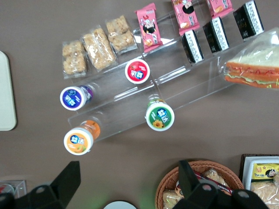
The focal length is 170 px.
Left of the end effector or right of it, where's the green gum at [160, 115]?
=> Right.
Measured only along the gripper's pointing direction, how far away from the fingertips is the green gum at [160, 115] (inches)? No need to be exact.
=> Approximately 7 inches.
